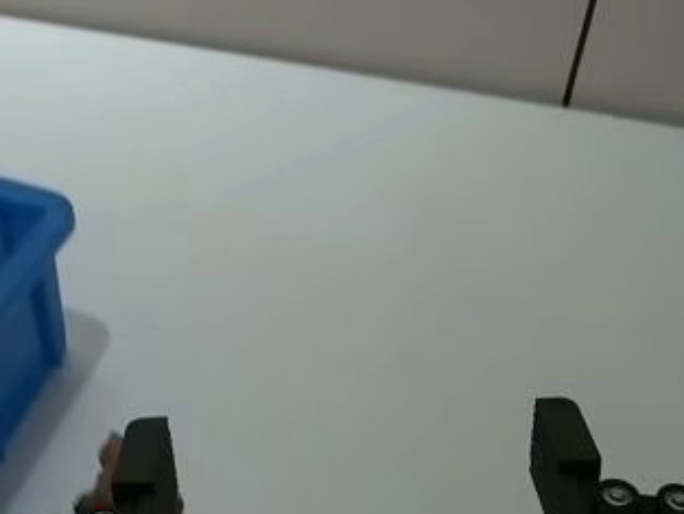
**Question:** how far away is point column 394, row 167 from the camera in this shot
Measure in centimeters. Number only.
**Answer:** 47.4

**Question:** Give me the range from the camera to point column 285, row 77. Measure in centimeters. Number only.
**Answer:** 53.3

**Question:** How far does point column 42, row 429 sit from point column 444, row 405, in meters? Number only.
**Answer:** 0.158

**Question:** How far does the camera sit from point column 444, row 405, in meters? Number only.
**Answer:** 0.357

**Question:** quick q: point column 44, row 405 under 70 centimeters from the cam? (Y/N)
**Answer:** Y.

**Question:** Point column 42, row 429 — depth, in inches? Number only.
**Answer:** 12.9

